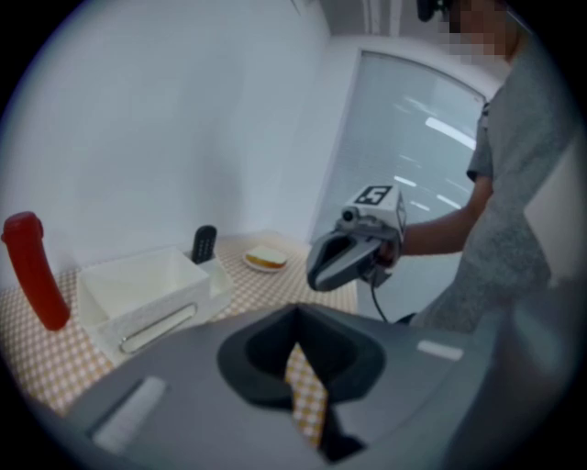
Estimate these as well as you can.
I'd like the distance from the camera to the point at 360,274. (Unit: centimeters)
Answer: I'd say 14.7 cm.
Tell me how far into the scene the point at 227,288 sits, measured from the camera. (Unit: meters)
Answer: The camera is 0.241 m from the point at 227,288.
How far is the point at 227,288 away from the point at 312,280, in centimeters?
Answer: About 18.7 cm, straight-line.
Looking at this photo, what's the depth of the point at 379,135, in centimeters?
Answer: 62.4 cm or so.
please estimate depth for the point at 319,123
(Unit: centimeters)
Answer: Approximately 69.2 cm.
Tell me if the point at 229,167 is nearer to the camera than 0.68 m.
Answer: Yes
